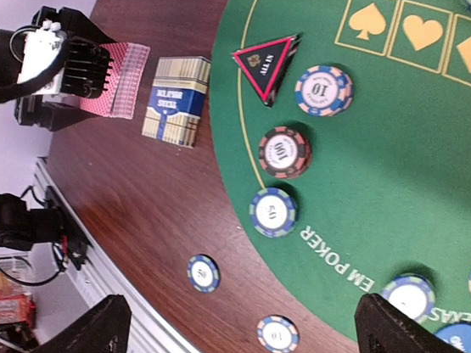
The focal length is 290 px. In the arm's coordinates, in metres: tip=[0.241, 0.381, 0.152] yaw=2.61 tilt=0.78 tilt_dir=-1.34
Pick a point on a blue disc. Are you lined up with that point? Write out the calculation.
Blue disc: at (461, 336)
Going straight down, the gripper lands at: (343, 249)
Offset right in the image ≈ 0.099 m
Offset up in the image ≈ -0.069 m
Image right, in the arm's axes = (cos(yaw), sin(yaw)) = (cos(2.61), sin(2.61)) = (-0.862, 0.507)
Image up, in the arm's axes = (-sin(yaw), cos(yaw)) = (-0.507, -0.862)
Move = offset right × image right + offset up × image up = 0.099 × (-0.862, 0.507) + (-0.069) × (-0.507, -0.862) = (-0.050, 0.110) m
Target = tip + move = (0.241, 0.381) + (-0.050, 0.110) = (0.191, 0.491) m
Distance to move = √((-0.050)² + 0.110²) = 0.121 m
Lined up (within 0.02 m)? 0.121 ≥ 0.02, so no
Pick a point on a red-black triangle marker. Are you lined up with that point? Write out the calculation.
Red-black triangle marker: at (265, 62)
Going straight down, the gripper lands at: (343, 249)
Offset right in the image ≈ -0.054 m
Offset up in the image ≈ 0.156 m
Image right, in the arm's axes = (cos(yaw), sin(yaw)) = (cos(2.61), sin(2.61)) = (-0.862, 0.507)
Image up, in the arm's axes = (-sin(yaw), cos(yaw)) = (-0.507, -0.862)
Move = offset right × image right + offset up × image up = -0.054 × (-0.862, 0.507) + 0.156 × (-0.507, -0.862) = (-0.033, -0.162) m
Target = tip + move = (0.241, 0.381) + (-0.033, -0.162) = (0.208, 0.219) m
Distance to move = √((-0.033)² + (-0.162)²) = 0.165 m
Lined up (within 0.02 m)? 0.165 ≥ 0.02, so no
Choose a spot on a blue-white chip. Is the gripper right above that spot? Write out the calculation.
Blue-white chip: at (203, 271)
Going straight down, the gripper lands at: (343, 249)
Offset right in the image ≈ -0.138 m
Offset up in the image ≈ -0.031 m
Image right, in the arm's axes = (cos(yaw), sin(yaw)) = (cos(2.61), sin(2.61)) = (-0.862, 0.507)
Image up, in the arm's axes = (-sin(yaw), cos(yaw)) = (-0.507, -0.862)
Move = offset right × image right + offset up × image up = -0.138 × (-0.862, 0.507) + (-0.031) × (-0.507, -0.862) = (0.135, -0.043) m
Target = tip + move = (0.241, 0.381) + (0.135, -0.043) = (0.376, 0.338) m
Distance to move = √(0.135² + (-0.043)²) = 0.142 m
Lined up (within 0.02 m)? 0.142 ≥ 0.02, so no
